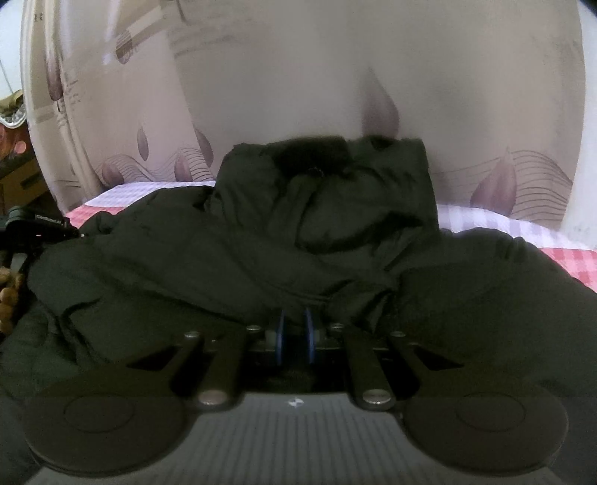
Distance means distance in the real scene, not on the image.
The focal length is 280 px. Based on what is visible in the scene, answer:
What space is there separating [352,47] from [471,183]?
178 millimetres

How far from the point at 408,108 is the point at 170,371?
26.7cm

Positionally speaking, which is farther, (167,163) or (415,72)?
(167,163)

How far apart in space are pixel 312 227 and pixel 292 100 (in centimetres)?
17.6

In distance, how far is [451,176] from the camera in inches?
9.48

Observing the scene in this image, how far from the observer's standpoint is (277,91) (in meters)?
0.283

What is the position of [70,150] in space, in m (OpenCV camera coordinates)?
(-0.624, -0.280, 0.527)

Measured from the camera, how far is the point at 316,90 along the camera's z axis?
26.6 centimetres

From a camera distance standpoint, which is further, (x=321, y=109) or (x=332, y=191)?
(x=321, y=109)

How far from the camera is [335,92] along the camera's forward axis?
0.852ft

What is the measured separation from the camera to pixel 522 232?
0.703ft

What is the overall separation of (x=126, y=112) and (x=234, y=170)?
1.357 ft

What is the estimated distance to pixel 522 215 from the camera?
0.222 m

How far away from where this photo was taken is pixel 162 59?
0.341 metres

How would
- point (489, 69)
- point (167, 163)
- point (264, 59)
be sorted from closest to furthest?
1. point (489, 69)
2. point (264, 59)
3. point (167, 163)

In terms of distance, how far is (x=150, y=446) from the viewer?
37mm

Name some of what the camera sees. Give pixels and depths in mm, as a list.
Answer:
- leaf-print headboard (298, 75): 261 mm

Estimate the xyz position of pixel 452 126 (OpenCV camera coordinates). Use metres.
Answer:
(0.140, -0.117, 0.210)
